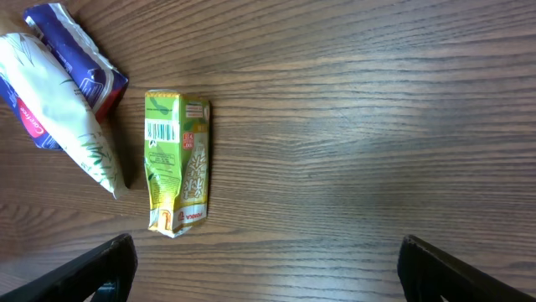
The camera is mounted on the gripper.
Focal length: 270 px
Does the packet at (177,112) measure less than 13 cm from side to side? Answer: Yes.
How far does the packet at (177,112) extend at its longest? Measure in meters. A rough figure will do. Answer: About 0.13 m.
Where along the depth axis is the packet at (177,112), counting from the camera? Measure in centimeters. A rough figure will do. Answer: About 24 cm.
